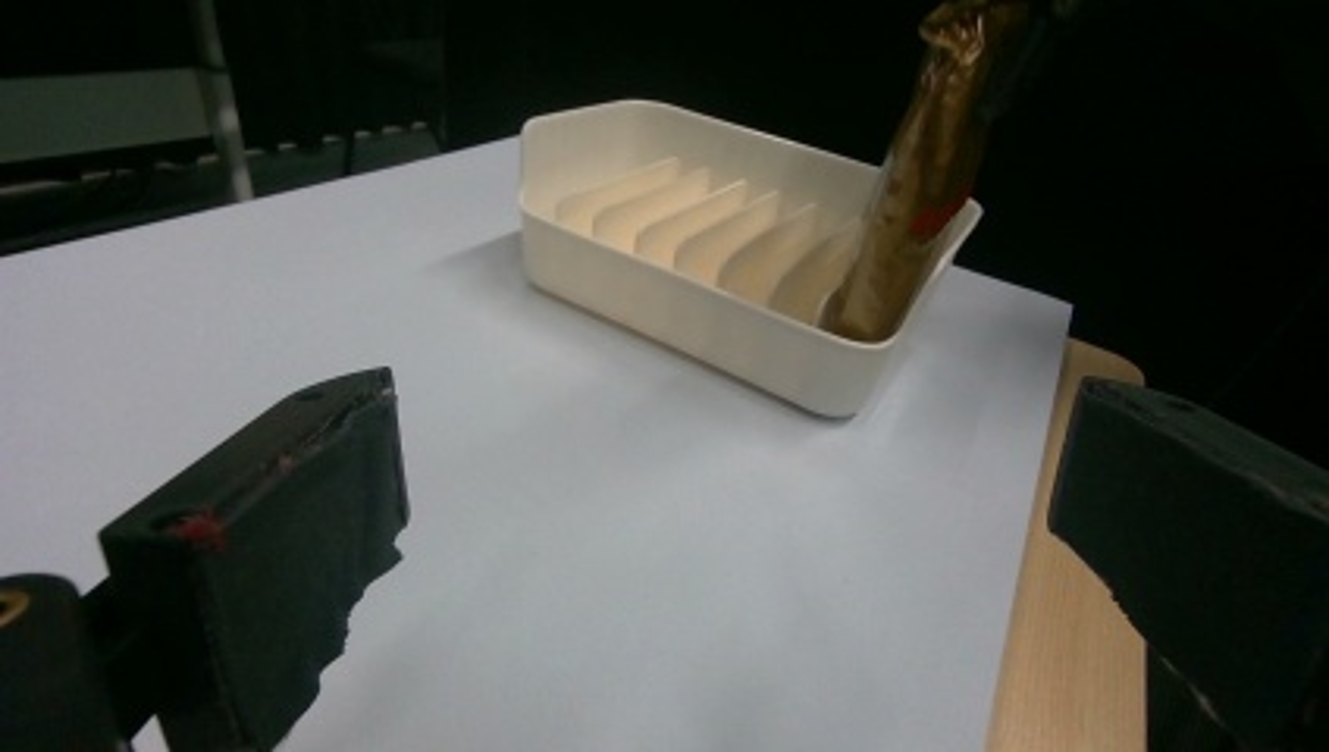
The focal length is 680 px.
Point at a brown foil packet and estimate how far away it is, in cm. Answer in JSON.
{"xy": [857, 311], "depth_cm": 31.9}
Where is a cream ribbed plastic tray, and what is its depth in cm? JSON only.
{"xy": [691, 214], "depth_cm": 38.0}
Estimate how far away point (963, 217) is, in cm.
36.5
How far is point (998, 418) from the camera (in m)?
0.368
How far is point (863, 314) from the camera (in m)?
0.318
